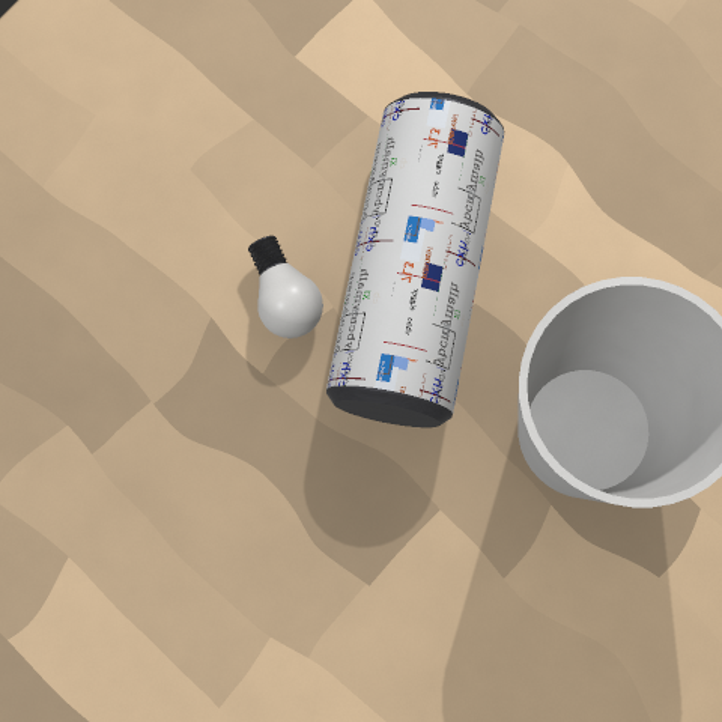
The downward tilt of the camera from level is 78°.
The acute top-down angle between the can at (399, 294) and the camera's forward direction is 9°.
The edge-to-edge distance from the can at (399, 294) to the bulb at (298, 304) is 11 mm.
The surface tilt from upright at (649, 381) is 8°.
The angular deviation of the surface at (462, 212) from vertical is 56°.
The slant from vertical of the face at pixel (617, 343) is 8°.
